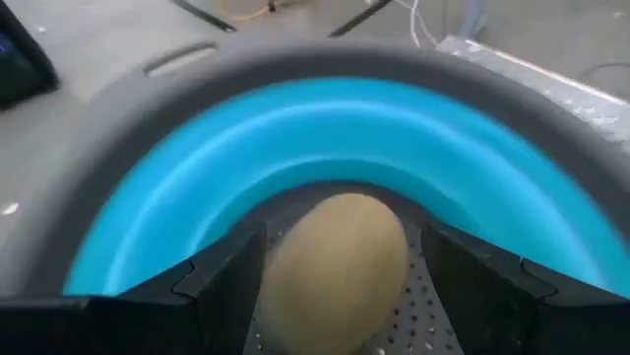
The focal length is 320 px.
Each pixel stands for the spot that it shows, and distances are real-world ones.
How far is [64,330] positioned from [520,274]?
78 mm

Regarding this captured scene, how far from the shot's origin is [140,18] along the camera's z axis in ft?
6.921

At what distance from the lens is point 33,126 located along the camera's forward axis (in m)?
1.546

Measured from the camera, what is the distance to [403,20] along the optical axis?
2114 mm

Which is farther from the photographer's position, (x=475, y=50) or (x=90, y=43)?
(x=90, y=43)

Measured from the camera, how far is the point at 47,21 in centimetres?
204.5

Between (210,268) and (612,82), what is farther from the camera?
(612,82)

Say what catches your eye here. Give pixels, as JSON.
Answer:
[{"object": "bowl", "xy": [325, 148]}]

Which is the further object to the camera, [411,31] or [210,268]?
[411,31]

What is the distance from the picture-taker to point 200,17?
2.126 m

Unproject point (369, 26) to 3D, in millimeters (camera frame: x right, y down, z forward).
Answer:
(339, -1008, 2073)

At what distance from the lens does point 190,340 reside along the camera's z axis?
0.056 meters

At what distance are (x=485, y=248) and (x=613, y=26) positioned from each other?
2.920m

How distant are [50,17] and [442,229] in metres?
2.873

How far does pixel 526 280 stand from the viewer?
0.210 ft

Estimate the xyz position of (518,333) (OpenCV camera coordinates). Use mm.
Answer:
(40, 31, 63)

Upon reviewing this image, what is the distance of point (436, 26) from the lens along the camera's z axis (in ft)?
6.640
